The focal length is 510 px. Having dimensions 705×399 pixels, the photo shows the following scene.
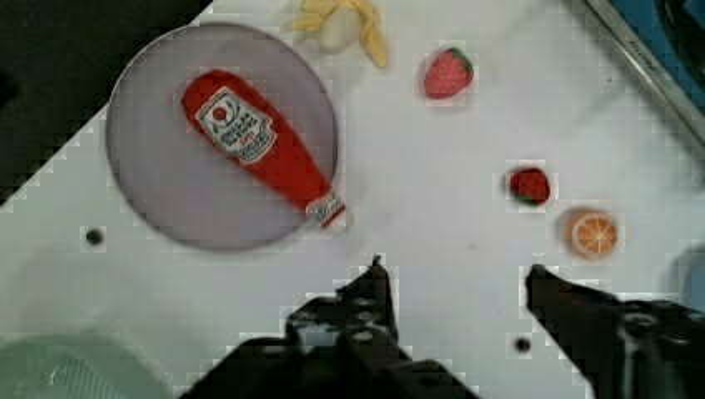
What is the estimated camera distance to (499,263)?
557 mm

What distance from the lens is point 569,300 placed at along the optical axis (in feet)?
0.497

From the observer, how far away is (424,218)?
21.81 inches

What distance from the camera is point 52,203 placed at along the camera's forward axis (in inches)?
21.19

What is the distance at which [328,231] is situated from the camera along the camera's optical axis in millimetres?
548

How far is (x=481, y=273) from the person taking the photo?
0.556 m

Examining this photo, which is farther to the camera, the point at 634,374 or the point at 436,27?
the point at 436,27

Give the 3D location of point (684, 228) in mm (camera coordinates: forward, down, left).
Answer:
(564, 38, -355)

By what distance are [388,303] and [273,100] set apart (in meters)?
0.432

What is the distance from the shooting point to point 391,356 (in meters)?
0.102

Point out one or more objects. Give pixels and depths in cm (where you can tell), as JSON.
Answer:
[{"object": "plate", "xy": [167, 200]}, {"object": "ketchup", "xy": [265, 152], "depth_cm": 49.6}]

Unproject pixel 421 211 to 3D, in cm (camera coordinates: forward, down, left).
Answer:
(55.4, 1.9, -6.6)

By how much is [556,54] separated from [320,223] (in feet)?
1.039

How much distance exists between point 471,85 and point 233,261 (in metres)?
0.319

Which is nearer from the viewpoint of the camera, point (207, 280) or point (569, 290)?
point (569, 290)

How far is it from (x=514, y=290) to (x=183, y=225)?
360mm

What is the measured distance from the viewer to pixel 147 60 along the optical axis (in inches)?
19.58
